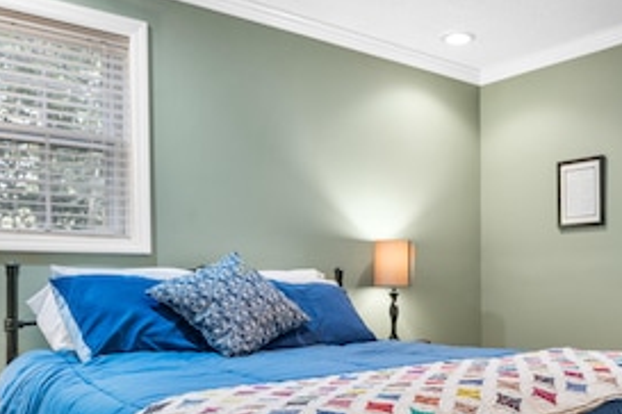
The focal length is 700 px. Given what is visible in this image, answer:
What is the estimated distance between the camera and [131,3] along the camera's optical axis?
3.53 meters

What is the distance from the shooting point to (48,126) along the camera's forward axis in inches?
131

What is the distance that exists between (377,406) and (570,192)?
9.90ft

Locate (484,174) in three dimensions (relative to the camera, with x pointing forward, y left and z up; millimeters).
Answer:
(4659, -1189, 223)

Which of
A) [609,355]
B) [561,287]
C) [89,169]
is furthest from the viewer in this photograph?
[561,287]

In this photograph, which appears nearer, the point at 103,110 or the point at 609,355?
the point at 609,355

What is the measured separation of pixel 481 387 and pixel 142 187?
89.2 inches

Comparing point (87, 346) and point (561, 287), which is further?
point (561, 287)

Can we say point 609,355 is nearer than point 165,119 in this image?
Yes

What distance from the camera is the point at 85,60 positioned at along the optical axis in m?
3.44

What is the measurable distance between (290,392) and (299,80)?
2651mm

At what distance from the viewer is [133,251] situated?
3372mm

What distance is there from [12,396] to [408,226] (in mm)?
2464

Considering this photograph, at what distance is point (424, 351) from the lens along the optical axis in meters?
2.56

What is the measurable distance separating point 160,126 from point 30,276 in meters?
0.88

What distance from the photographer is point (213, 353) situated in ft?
8.75

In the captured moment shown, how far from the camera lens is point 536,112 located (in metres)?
4.31

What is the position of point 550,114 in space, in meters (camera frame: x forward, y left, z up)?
(4.21, -1.49, 0.57)

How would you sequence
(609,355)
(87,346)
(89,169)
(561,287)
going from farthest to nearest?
1. (561,287)
2. (89,169)
3. (87,346)
4. (609,355)

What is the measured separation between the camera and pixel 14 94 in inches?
129

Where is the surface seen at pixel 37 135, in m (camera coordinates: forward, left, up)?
(3.29, 1.11, 0.28)

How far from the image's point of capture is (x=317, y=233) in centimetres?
394

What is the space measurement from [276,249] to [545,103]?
1911mm
